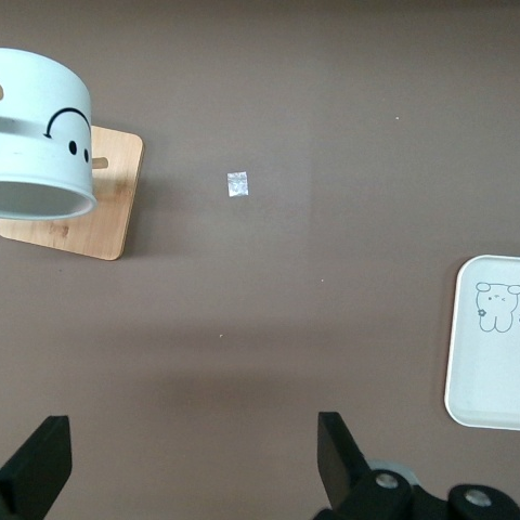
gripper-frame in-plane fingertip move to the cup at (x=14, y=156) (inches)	left by 4, up by 5
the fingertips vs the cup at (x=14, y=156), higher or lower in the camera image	lower
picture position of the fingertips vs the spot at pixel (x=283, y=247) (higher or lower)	lower
